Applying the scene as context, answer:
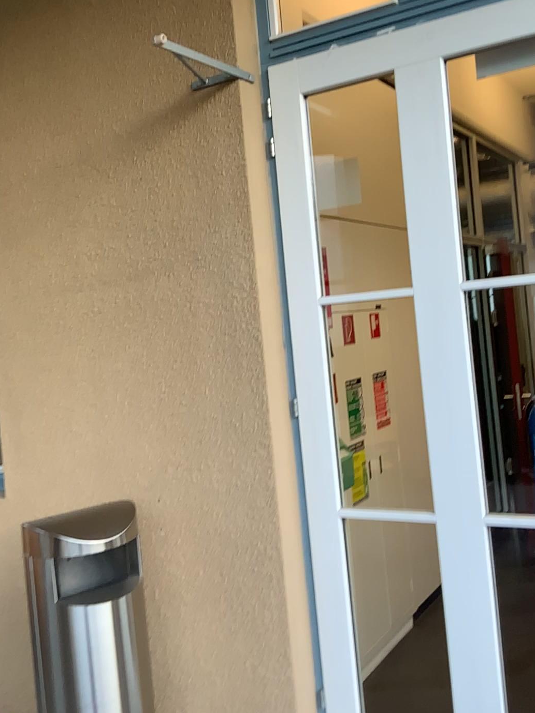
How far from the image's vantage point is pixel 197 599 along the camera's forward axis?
3.21 metres

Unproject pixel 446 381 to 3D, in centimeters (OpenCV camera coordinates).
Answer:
(61, 9, 283)

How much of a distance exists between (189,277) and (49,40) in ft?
4.01

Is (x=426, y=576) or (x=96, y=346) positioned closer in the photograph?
(x=96, y=346)

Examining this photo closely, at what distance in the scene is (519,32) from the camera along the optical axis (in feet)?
8.54

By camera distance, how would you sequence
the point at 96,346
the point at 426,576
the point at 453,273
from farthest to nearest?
the point at 426,576 > the point at 96,346 > the point at 453,273

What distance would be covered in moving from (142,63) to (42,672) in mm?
2233

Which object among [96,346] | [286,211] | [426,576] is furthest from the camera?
[426,576]

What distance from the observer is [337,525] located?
314 centimetres

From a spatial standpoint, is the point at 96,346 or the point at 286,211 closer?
the point at 286,211

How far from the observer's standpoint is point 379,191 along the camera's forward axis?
459 cm

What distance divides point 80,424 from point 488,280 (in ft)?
5.73

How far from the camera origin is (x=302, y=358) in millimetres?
3037

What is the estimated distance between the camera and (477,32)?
105 inches

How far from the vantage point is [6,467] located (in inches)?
145

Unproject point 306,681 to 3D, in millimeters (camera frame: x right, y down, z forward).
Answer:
(140, 1183, 3096)

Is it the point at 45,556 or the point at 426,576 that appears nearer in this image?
the point at 45,556

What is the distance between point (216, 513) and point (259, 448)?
32cm

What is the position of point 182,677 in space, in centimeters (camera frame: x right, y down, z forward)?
(-33, 124, 326)

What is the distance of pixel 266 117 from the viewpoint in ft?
10.1

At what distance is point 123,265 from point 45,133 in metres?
0.69

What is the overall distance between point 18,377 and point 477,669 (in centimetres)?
215

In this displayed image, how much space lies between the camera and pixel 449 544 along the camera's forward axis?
112 inches
